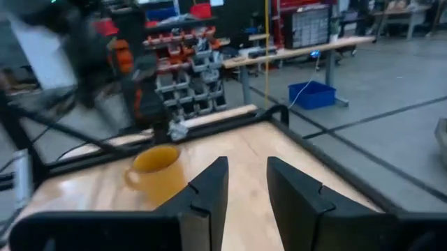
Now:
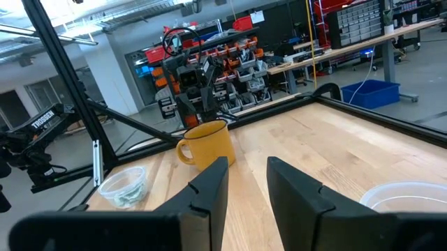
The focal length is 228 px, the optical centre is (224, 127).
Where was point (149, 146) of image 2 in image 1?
[87, 155]
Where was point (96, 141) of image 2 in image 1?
[23, 151]
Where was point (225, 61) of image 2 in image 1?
[180, 47]
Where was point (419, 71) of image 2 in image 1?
[352, 77]
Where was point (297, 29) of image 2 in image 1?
[254, 19]
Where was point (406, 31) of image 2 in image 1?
[346, 43]
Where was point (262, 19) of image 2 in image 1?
[221, 2]
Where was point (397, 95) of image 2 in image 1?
[333, 98]
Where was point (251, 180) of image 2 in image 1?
hidden
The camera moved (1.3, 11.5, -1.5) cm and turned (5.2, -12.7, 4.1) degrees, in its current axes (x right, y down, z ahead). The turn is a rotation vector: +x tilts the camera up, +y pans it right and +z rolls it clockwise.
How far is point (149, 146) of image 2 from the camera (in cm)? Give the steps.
In image 1: (87, 155)
Lens distortion: small
Without the rotation = (87, 155) rotated by (-5.2, 12.7, -4.1) degrees = (150, 180)
Shift in y = 180 − 146 = 34 px
Pixels from centre = 180 − 127 = 53 px
Depth = (focal length × move down − pixels from centre × move ahead) ÷ shift = (228 × 11.5 − 53 × (-1.5)) ÷ 34 = (2622 − (-79.5)) ÷ 34 = 2701.5 ÷ 34 = 79.5 cm
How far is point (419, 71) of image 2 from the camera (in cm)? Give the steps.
In image 1: (352, 77)
Lens distortion: small
Without the rotation = (352, 77) rotated by (-5.2, 12.7, -4.1) degrees = (422, 80)
Shift in y = 80 − 71 = 9 px, too small to triangulate
Depth by eye ≈ 296.3 cm
